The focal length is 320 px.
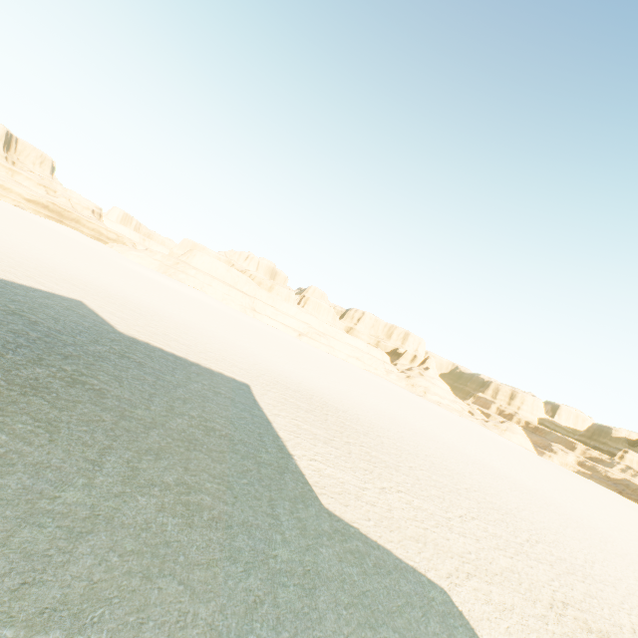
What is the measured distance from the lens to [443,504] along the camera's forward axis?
12734mm

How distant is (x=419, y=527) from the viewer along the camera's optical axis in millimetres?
9711

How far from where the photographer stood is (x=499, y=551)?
1083cm

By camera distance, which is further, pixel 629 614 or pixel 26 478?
pixel 629 614

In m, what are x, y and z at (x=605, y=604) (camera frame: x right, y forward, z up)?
(9.59, 10.67, -9.55)

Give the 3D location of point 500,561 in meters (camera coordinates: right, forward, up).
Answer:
(5.76, 10.09, -7.68)

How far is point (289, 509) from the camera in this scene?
7.43 meters

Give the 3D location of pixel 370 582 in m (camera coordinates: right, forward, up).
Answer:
(1.01, 6.30, -5.21)

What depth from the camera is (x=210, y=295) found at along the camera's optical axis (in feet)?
252

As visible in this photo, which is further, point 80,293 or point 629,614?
point 80,293

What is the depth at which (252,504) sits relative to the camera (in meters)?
6.96

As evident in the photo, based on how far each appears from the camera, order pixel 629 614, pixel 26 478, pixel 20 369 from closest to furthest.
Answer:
pixel 26 478 → pixel 20 369 → pixel 629 614

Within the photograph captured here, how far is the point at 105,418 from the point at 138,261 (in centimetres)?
7812

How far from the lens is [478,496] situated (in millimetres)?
16500

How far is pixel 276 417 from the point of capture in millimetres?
13672

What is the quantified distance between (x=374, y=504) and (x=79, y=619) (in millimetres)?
8002

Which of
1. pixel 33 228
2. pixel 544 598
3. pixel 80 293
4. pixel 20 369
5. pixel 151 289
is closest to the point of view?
pixel 20 369

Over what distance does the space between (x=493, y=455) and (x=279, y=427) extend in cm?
3693

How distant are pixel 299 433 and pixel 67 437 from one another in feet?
27.1

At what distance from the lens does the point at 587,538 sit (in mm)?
18812

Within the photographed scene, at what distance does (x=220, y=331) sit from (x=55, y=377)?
23.7 m

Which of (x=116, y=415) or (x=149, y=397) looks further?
(x=149, y=397)

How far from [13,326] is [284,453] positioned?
9.53 meters
